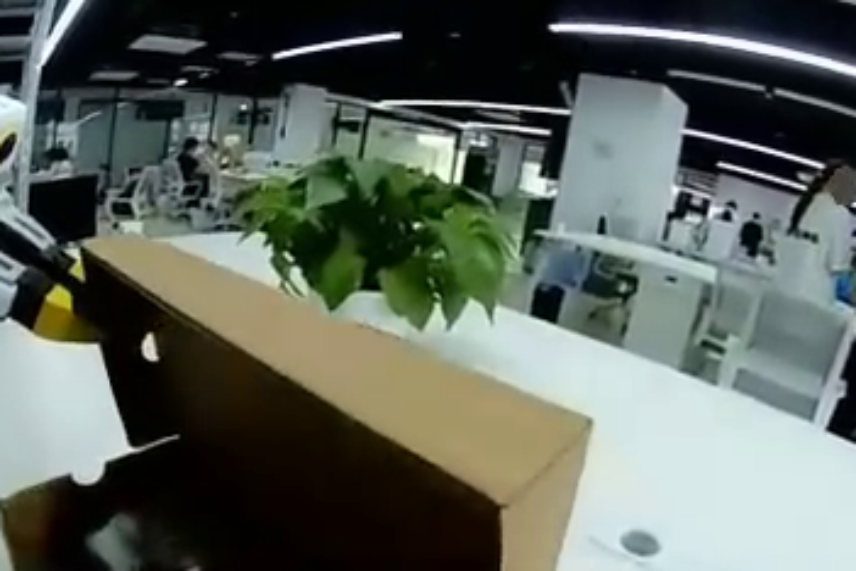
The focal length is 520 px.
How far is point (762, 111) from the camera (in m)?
4.73
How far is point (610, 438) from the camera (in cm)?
66.1
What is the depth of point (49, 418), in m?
0.45
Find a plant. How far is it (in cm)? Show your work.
Pixel: (384, 228)
Edge pixels: (363, 288), (390, 164)
Apparent span = sqrt((390 - 363)^2 + (288 - 164)^2) = 127 px
True span: about 15.7 cm
Distance = focal length * true span / apparent span = 520 * 15.7 / 127 = 64.3 cm
